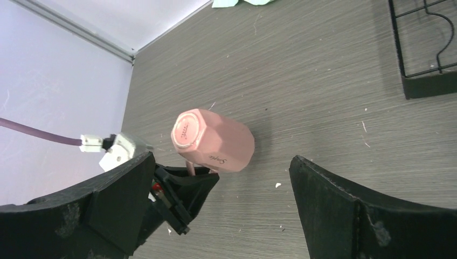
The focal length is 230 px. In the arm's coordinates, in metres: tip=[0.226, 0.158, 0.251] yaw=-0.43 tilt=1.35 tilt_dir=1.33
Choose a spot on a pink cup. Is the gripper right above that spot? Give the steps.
Pink cup: pixel (213, 140)
Where the gripper would land: (336, 197)
Gap right in the image: about -0.097 m
Gap up in the image: about 0.067 m
Image right, in the arm's axes = (cos(yaw), sin(yaw)) = (cos(-0.43), sin(-0.43)) = (0.909, -0.417)
Image up, in the arm's axes = (-sin(yaw), cos(yaw)) = (0.417, 0.909)
Move = gap right * image right + gap up * image up = -0.097 * (0.909, -0.417) + 0.067 * (0.417, 0.909) = (-0.060, 0.101) m
New position = tip + move = (0.226, 0.158) + (-0.060, 0.101) = (0.166, 0.259) m
Length of the move = sqrt((-0.060)^2 + 0.101^2) = 0.117 m
Lined up (within 0.02 m)? 0.117 >= 0.02, so no
